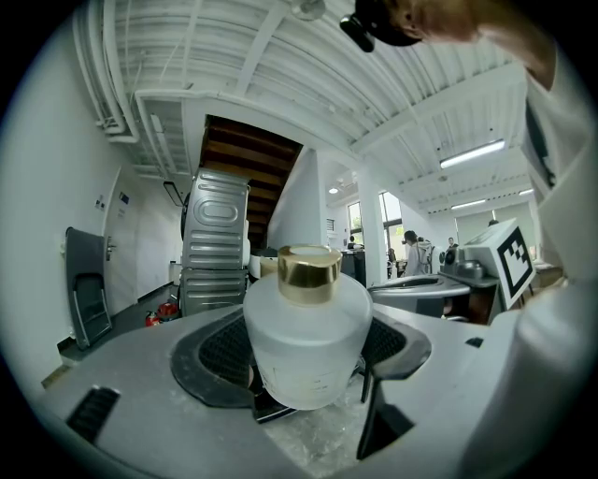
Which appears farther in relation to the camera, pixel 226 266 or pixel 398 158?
pixel 398 158

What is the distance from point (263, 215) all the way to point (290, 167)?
3.449 feet

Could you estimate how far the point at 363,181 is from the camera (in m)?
1.990

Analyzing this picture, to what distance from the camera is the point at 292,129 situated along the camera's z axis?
4.411 ft

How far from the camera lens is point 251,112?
3.571 feet

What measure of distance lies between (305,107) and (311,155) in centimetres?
62.8

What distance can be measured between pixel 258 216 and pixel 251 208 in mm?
296

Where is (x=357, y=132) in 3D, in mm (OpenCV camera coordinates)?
(768, -1436, 1583)

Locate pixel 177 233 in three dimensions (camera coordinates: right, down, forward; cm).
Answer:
(-392.3, -13.5, 366.1)

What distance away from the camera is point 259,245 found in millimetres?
2947

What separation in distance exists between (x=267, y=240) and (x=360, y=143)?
7.763 feet

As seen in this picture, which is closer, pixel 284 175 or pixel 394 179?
pixel 284 175

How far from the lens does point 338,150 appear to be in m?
1.653

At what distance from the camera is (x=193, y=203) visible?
923 mm

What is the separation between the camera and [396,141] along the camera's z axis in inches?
63.98

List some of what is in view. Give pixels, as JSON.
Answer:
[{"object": "bottle", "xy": [306, 331]}]

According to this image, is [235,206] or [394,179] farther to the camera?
[394,179]

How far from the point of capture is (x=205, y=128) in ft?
3.825
